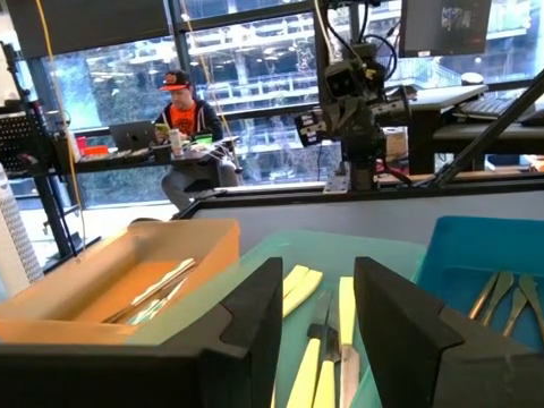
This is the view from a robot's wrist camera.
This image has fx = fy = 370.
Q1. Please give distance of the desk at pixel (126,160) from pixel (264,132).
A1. Around 120 centimetres

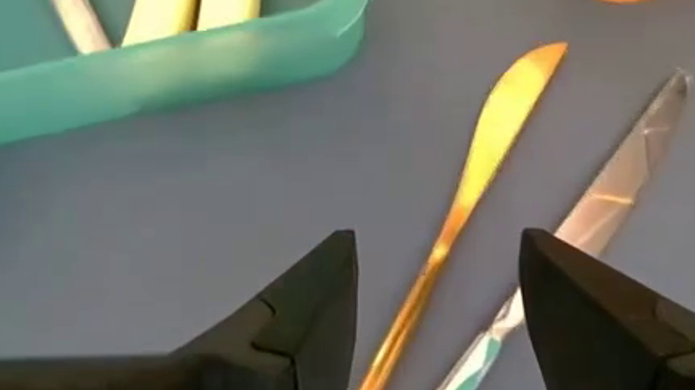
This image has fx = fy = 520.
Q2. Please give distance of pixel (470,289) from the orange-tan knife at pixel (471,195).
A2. Around 3 centimetres

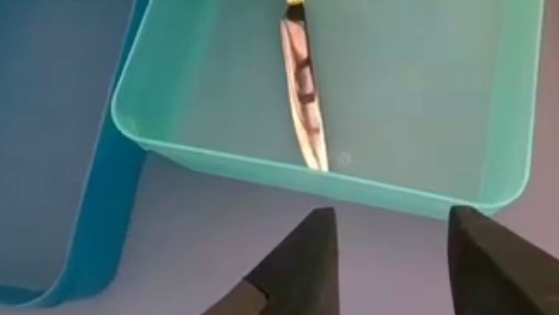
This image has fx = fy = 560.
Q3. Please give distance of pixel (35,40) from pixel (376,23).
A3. Around 21 centimetres

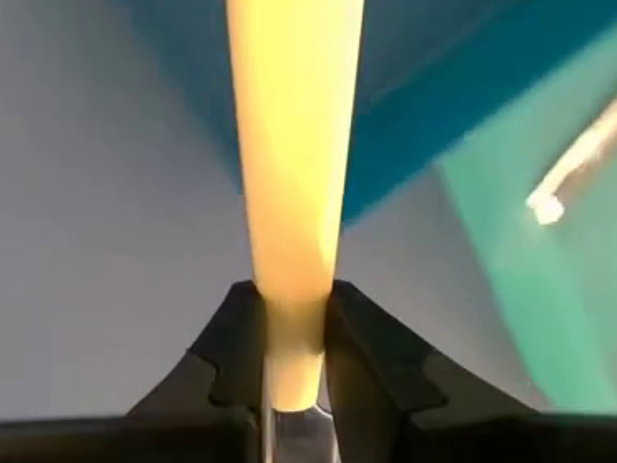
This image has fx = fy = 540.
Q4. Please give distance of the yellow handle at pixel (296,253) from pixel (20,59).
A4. Around 16 centimetres

